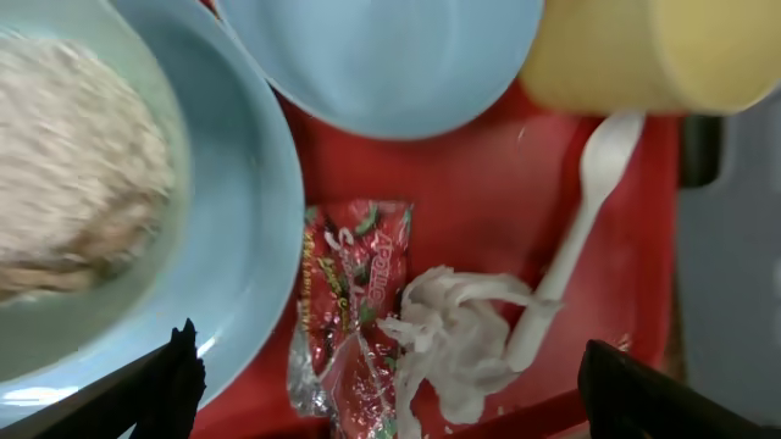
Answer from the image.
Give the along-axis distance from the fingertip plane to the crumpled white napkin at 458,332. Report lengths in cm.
around 8.4 centimeters
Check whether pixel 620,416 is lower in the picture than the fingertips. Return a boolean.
true
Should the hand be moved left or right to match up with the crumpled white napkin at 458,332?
right
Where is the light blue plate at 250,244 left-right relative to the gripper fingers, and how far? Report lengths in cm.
left: 5.9 centimeters
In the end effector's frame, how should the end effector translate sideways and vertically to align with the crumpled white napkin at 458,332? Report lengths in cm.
right: 3.5 centimeters; down: 6.6 centimeters
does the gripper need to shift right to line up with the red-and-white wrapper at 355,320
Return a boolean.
false
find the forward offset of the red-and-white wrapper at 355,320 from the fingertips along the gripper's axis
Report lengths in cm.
around 7.3 centimeters
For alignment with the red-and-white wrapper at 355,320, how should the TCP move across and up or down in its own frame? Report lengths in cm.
left: 1.6 centimeters; down: 4.9 centimeters
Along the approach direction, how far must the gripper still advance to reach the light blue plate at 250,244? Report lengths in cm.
around 7.7 centimeters
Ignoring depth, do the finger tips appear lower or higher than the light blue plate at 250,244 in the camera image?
lower
